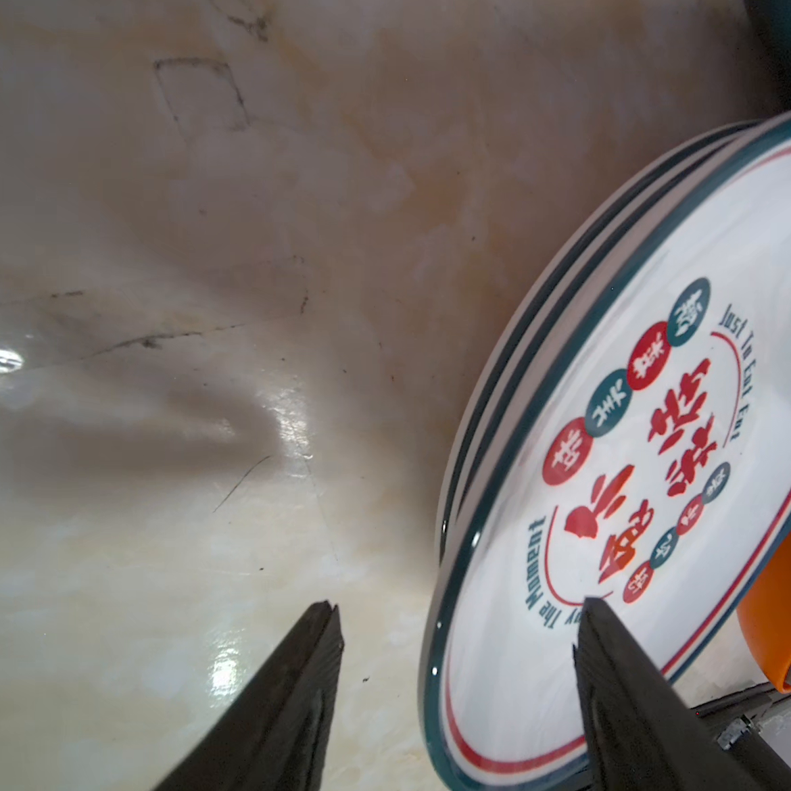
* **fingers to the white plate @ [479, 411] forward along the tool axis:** 2.2 centimeters
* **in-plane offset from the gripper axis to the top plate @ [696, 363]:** right 7.2 centimeters and up 3.1 centimeters
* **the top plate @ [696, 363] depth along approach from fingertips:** 5.6 centimeters
